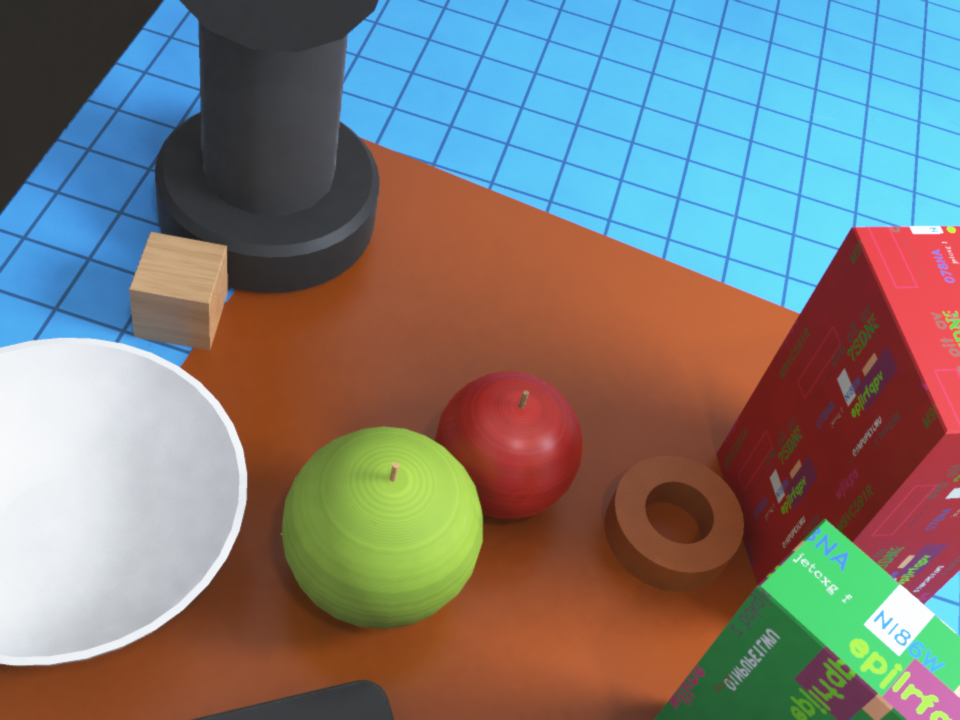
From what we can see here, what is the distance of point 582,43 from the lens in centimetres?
76.5

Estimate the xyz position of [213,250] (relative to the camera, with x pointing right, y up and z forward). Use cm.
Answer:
(-12.5, 5.2, 56.5)

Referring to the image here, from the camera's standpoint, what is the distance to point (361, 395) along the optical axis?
574mm

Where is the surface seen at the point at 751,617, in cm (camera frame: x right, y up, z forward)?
(8.4, -8.0, 37.2)

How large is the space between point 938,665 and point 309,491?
9.19 inches

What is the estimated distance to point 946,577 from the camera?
510 mm

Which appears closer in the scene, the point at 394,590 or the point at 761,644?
the point at 761,644

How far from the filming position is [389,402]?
0.574 meters

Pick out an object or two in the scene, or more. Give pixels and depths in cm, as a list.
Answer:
- cube (179, 291): 54.8 cm
- box (862, 413): 45.5 cm

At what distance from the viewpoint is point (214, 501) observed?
49.8cm

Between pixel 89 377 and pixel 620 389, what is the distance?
0.830ft

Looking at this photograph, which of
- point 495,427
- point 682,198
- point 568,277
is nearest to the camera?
point 495,427

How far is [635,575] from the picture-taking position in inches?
21.18

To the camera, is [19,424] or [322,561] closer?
[322,561]

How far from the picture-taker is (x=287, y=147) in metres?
0.552

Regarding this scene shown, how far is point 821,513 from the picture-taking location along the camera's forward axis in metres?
0.488

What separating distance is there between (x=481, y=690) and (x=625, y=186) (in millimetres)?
318

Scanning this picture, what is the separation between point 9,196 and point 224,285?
0.670m
